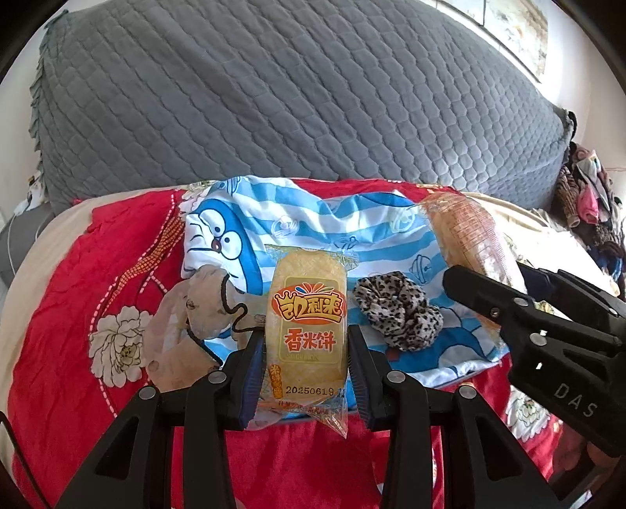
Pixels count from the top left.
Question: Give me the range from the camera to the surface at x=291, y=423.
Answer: about 17.3 centimeters

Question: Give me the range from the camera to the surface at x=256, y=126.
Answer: about 41.9 centimeters

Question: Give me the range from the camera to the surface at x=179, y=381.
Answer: about 9.3 centimeters

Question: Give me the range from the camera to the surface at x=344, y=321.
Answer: about 11.1 centimeters

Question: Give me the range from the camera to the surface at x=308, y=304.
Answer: about 11.2 centimeters

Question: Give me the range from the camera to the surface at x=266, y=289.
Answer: about 26.6 centimeters

